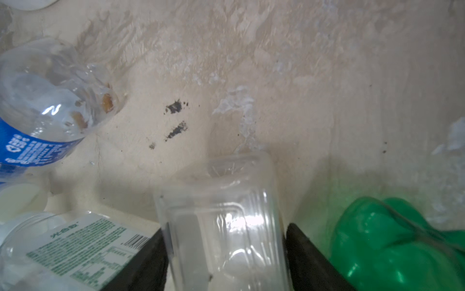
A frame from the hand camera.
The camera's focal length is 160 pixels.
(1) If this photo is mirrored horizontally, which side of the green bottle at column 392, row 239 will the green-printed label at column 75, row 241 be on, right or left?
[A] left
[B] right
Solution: B
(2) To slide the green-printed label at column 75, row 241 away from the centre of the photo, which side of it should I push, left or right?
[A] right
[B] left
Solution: A
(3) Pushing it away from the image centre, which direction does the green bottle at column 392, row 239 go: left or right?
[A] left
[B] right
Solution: B
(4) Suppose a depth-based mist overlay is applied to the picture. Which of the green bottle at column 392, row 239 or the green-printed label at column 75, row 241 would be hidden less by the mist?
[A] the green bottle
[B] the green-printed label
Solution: A
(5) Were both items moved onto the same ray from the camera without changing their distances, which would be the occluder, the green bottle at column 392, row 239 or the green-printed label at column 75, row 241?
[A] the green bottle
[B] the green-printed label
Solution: A
